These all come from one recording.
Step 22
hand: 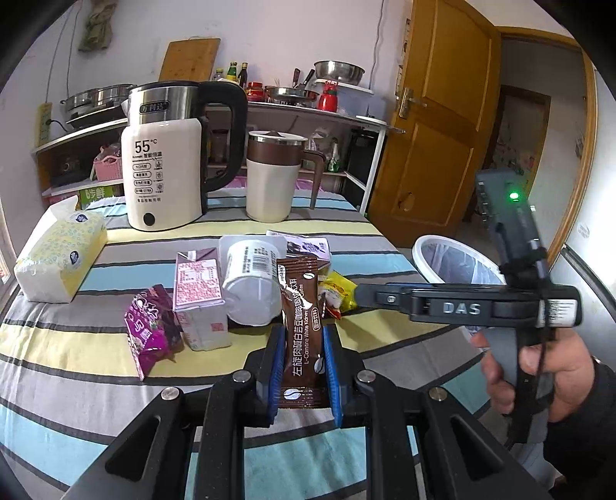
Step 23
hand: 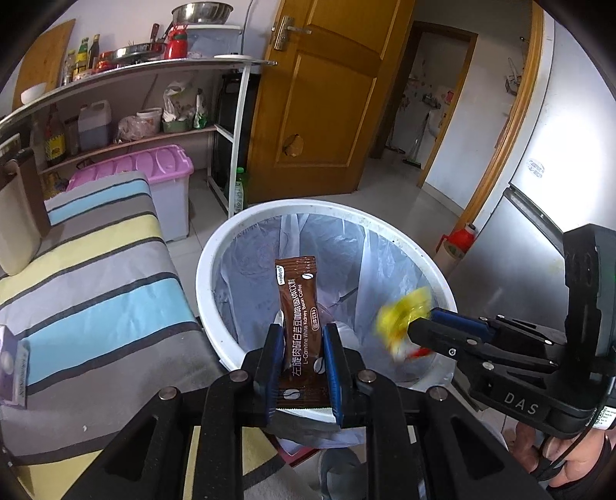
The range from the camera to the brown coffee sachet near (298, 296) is 0.14 meters.
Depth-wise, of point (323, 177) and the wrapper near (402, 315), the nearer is the wrapper near (402, 315).
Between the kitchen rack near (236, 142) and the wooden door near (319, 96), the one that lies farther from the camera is the wooden door.
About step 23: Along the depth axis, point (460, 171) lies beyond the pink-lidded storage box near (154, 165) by 1.11 meters.
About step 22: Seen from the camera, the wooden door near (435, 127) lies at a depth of 1.01 meters.
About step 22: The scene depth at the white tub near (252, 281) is 0.16 meters.
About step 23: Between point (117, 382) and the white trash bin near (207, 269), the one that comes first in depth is point (117, 382).
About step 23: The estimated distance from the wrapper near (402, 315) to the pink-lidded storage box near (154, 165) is 0.92 meters.
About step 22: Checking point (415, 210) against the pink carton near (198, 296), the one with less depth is the pink carton near (198, 296).
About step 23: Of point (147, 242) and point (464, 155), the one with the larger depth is point (464, 155).
